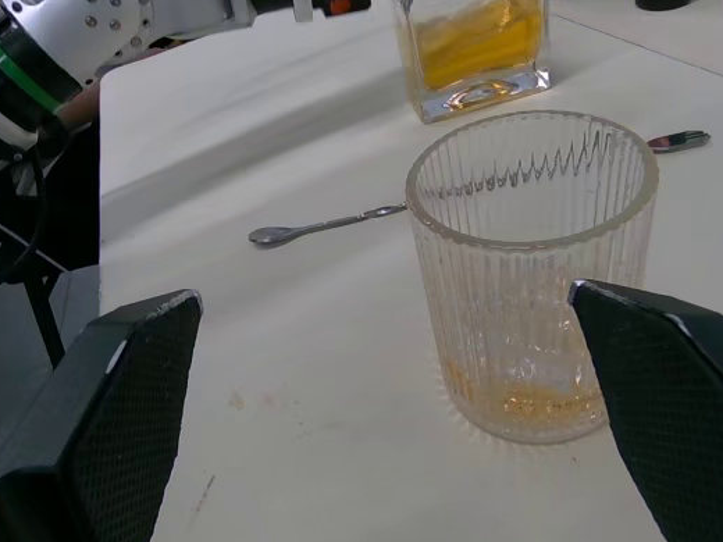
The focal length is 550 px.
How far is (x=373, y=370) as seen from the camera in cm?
23.4

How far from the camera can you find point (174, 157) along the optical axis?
0.414 meters

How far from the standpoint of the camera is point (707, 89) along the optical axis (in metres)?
0.331

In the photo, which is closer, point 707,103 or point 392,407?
point 392,407

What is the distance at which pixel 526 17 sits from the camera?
0.342 metres

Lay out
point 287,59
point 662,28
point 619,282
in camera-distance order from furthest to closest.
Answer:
point 287,59
point 662,28
point 619,282

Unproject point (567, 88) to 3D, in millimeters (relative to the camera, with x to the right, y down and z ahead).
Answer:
(138, -123, 371)

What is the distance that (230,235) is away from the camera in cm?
32.6

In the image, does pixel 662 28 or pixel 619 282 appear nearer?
pixel 619 282

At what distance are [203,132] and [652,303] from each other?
0.408 metres

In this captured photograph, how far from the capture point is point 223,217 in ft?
1.120

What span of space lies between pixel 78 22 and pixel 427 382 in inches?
9.98

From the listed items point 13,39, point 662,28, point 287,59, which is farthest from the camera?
point 287,59

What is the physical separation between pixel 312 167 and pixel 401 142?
0.061m

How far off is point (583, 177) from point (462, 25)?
0.665 ft

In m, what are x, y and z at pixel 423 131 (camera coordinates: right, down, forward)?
(0.041, -0.093, 0.367)

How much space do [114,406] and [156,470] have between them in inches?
0.73

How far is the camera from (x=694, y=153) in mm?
291

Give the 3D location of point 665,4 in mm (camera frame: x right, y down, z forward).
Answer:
(228, -200, 415)

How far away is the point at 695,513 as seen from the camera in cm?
7.3

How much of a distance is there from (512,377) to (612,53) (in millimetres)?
313

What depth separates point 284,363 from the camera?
0.245 m

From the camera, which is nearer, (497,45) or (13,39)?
(13,39)
